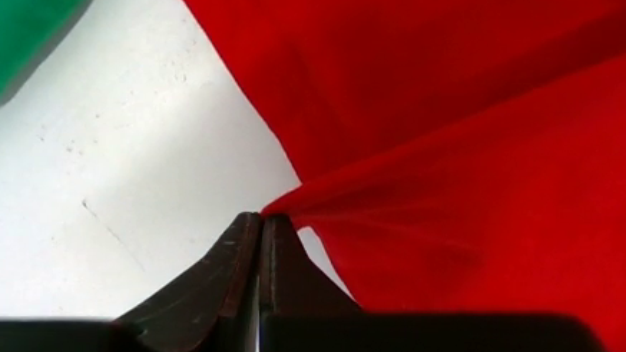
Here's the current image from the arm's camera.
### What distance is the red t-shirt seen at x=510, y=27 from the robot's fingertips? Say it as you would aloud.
seventy-eight millimetres

